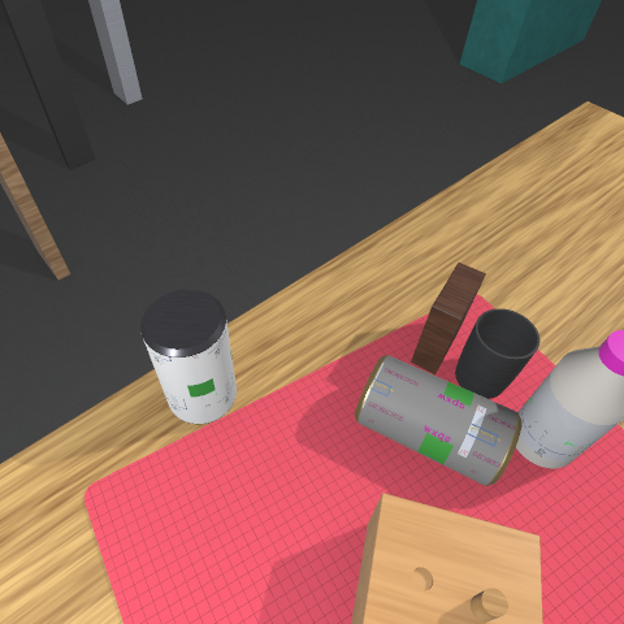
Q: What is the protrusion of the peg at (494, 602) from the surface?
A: 2.2 centimetres
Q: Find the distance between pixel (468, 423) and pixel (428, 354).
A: 9.7 centimetres
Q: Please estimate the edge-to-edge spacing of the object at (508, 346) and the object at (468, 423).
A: 2.3 centimetres
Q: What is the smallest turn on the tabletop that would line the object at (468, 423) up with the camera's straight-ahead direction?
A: 66 deg
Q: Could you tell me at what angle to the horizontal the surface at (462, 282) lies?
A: 0 deg
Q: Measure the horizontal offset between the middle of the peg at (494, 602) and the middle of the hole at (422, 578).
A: 3.7 centimetres
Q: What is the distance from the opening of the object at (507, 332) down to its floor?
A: 6.8 centimetres
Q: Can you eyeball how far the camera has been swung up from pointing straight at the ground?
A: 38 deg
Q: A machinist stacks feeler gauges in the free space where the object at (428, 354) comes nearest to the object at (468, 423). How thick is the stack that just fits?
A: 3.0 centimetres
